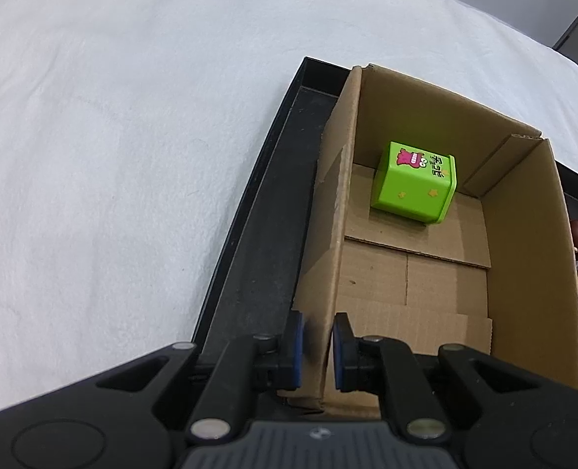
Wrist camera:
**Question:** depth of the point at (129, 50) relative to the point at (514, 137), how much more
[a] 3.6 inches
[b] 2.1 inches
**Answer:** [a] 3.6 inches

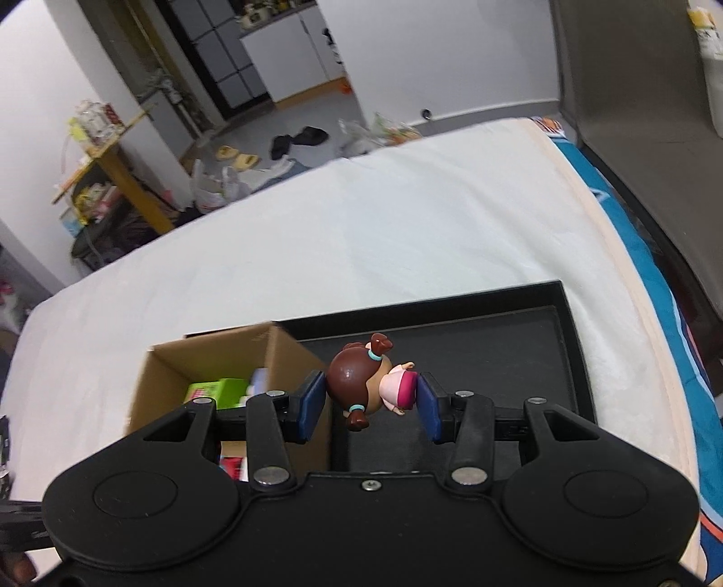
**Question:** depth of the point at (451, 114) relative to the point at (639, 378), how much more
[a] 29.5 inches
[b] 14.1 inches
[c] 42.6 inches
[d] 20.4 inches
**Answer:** [c] 42.6 inches

